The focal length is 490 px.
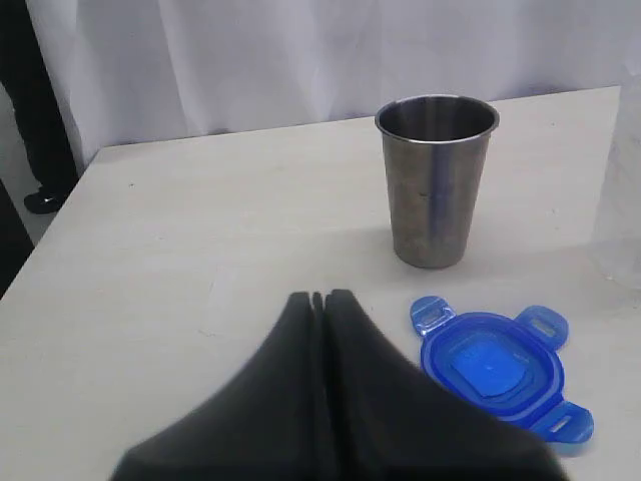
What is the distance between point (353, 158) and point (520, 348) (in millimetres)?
309

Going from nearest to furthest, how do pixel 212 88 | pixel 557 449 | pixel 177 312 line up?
pixel 557 449 → pixel 177 312 → pixel 212 88

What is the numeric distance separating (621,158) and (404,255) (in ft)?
0.55

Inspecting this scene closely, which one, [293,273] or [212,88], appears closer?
[293,273]

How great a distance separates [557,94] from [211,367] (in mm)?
577

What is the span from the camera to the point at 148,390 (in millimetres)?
327

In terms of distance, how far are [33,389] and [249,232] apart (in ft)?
0.69

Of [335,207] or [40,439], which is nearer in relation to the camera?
[40,439]

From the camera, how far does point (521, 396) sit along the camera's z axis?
294mm

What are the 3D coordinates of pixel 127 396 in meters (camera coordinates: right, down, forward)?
(-0.124, 0.116, 0.324)

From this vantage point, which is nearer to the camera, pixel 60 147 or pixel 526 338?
pixel 526 338

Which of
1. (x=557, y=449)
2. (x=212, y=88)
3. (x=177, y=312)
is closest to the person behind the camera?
(x=557, y=449)

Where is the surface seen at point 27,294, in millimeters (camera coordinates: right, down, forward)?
(-247, 64, 423)

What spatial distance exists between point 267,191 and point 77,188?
0.23 m

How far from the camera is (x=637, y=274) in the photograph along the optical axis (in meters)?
0.36

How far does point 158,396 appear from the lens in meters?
0.32

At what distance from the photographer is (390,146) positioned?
35.3cm

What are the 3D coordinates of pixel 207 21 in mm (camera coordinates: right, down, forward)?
(-131, -232, 586)

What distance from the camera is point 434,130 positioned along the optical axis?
0.40 meters

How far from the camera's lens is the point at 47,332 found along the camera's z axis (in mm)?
380

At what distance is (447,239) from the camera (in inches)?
15.22

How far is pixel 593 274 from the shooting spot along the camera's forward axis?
0.38 metres

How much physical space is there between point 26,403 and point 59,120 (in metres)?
0.42
